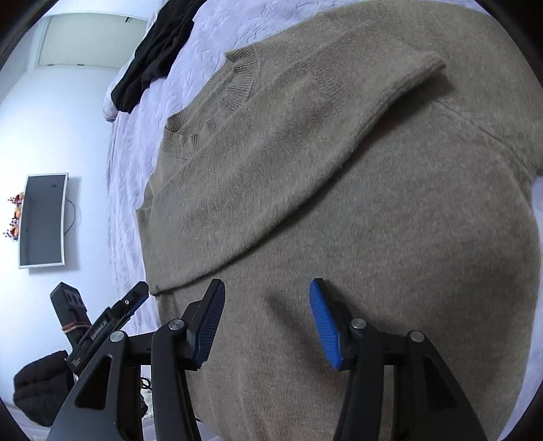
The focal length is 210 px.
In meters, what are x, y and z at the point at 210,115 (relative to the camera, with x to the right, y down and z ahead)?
(-0.060, -0.124, 0.195)

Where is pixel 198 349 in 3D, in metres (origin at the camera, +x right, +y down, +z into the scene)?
(-0.026, 0.046, 0.068)

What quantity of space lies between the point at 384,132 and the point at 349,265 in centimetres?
7.7

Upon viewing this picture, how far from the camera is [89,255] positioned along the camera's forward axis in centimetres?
96.4

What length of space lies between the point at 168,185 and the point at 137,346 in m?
0.228

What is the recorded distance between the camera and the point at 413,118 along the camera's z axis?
7.7cm

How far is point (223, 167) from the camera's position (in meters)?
0.178

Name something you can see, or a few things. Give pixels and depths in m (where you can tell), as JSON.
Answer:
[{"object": "ribbed collar", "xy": [217, 101], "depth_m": 0.187}, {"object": "wall-mounted TV", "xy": [42, 221]}, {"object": "sleeve", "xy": [339, 135], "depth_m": 0.106}]

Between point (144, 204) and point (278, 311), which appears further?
point (144, 204)

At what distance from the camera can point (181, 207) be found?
0.753ft

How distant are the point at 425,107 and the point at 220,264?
0.192m

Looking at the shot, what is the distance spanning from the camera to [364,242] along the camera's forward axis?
0.334 feet

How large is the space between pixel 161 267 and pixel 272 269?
0.197 m

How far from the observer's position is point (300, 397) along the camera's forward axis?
12.2 centimetres

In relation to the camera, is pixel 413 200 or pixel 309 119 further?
pixel 309 119

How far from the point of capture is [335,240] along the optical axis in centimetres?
11.2

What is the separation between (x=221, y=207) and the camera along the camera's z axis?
0.590 ft

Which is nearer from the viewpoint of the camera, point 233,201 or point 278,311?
point 278,311
